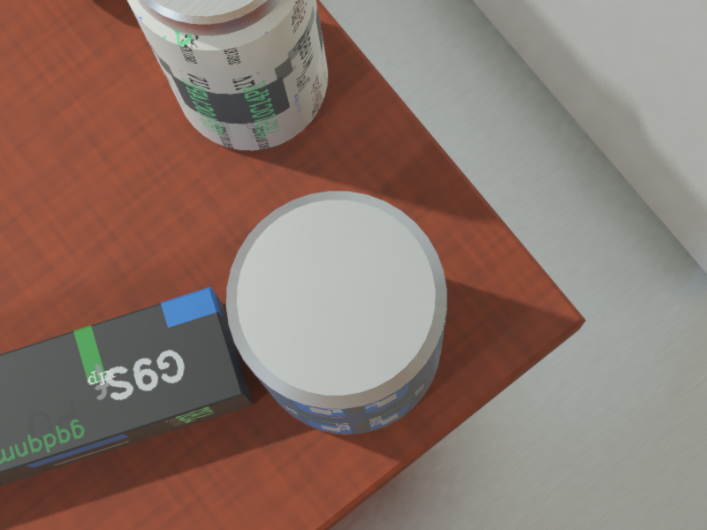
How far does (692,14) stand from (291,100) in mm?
430

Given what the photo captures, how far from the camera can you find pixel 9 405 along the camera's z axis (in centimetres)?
58.3

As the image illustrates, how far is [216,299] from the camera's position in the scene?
600 millimetres

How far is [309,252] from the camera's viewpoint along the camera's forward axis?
0.516 m

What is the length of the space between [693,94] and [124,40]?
0.499 meters

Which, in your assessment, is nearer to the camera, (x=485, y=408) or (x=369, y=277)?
(x=369, y=277)

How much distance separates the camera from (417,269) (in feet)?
1.684

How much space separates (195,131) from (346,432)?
0.141 meters

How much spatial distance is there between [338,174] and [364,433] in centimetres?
10.7

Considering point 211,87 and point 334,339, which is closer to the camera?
point 334,339

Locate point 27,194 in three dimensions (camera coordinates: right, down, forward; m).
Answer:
(-0.134, -0.029, 0.637)

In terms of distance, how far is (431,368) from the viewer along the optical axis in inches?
21.93

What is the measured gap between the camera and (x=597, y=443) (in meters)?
1.254

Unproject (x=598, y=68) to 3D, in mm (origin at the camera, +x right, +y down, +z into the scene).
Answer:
(184, -148, 1161)

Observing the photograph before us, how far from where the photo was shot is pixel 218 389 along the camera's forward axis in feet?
1.906

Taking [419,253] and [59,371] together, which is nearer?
[419,253]

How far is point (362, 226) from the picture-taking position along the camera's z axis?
51.7cm
